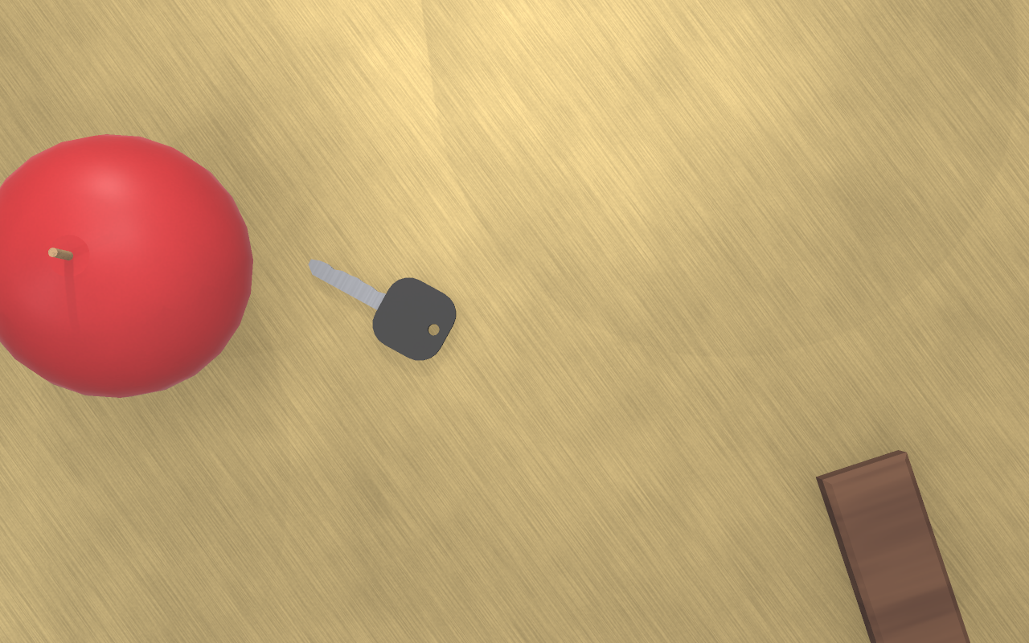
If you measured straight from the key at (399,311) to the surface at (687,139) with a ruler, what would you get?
11.7 cm
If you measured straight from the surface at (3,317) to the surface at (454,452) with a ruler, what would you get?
14.9 cm
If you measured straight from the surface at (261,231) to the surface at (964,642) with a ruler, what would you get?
27.6 cm
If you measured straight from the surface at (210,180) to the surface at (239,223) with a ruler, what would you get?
1.6 cm
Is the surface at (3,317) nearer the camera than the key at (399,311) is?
yes
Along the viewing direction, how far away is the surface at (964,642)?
35.5 cm
